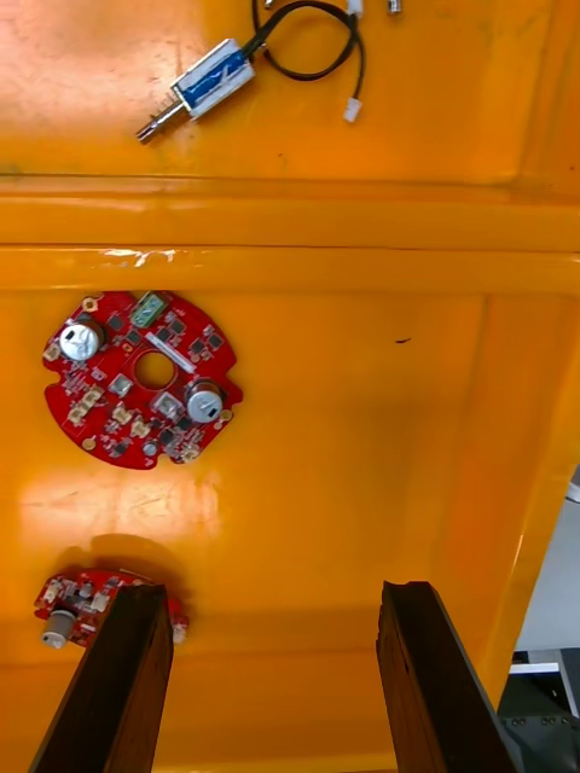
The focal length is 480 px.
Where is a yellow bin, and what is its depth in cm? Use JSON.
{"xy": [456, 202], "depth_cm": 15.6}
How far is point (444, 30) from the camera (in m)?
0.191
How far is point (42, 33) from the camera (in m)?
0.182
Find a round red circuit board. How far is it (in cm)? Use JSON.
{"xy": [105, 406], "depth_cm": 23.3}
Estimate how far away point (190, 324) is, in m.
0.230
